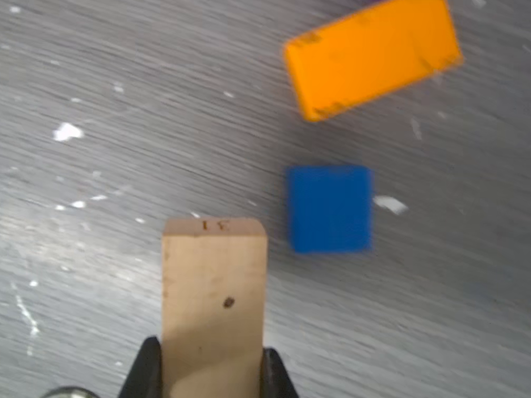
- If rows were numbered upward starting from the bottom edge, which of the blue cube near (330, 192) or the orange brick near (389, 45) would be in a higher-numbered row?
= the orange brick
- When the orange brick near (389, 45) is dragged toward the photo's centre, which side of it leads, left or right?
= left
